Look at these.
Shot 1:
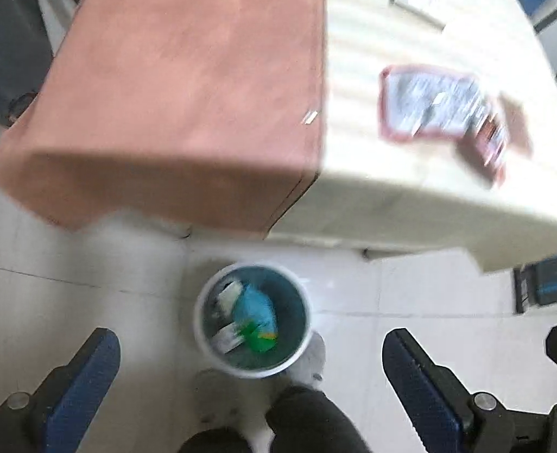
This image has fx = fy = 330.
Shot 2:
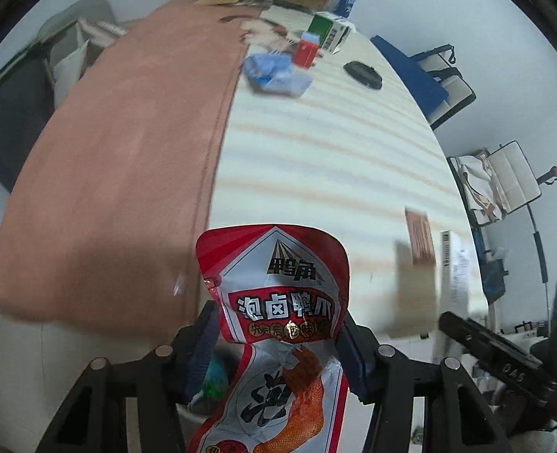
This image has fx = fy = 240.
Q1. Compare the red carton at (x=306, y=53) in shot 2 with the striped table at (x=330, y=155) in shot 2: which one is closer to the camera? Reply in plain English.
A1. The striped table is nearer the lens.

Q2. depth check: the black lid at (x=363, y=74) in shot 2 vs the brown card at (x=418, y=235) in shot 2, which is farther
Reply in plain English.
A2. the black lid

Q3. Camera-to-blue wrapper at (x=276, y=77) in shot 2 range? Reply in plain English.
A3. Roughly 27.3 centimetres from the viewpoint.

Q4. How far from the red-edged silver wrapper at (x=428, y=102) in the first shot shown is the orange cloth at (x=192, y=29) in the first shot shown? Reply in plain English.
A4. It's about 19.7 centimetres.

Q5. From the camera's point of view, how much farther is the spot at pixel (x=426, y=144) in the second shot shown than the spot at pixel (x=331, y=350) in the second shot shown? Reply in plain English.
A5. About 27.2 centimetres.

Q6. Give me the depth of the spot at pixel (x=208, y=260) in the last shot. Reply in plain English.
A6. Around 10.6 centimetres.

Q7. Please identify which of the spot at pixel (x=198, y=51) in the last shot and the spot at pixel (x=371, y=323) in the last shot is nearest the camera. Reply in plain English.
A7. Closer: the spot at pixel (x=371, y=323) in the last shot

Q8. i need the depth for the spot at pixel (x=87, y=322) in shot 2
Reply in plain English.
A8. The camera is 12.7 centimetres from the spot at pixel (x=87, y=322) in shot 2.

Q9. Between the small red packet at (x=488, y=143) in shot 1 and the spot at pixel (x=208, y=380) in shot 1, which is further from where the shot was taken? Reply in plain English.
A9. The spot at pixel (x=208, y=380) in shot 1 is further away.

